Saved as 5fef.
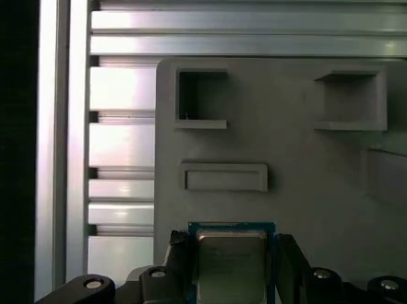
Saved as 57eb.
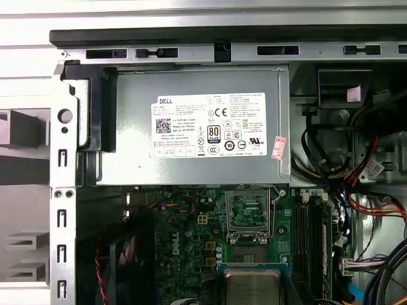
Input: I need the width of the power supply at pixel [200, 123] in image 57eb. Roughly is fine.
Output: About 78 mm, judging by the image.
